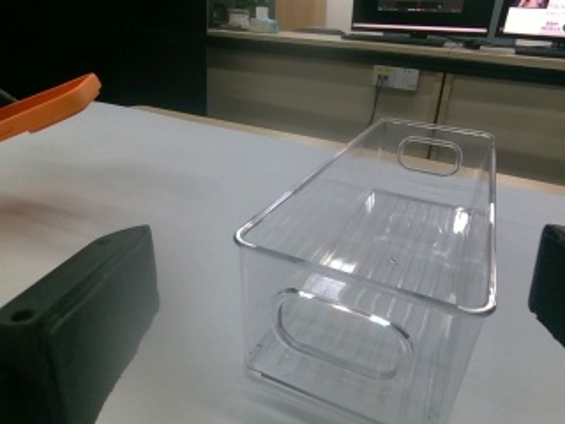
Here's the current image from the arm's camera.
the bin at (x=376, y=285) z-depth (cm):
13.0
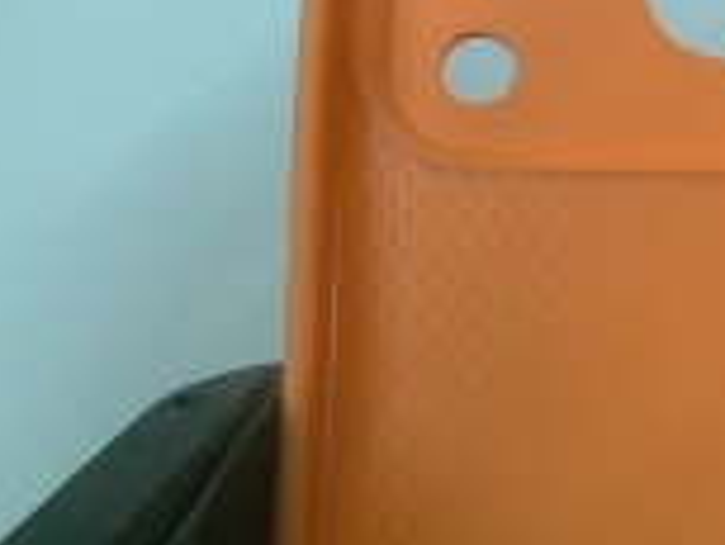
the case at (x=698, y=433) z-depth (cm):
8.6
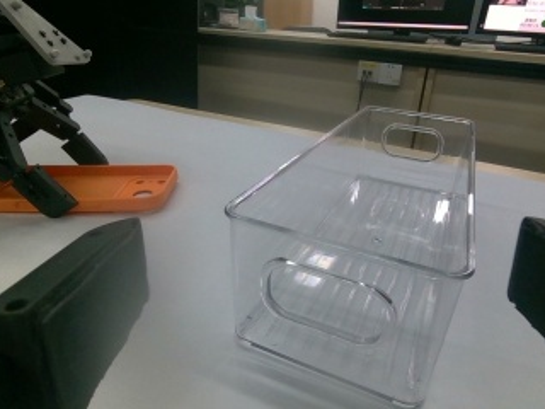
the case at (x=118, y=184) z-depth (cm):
35.0
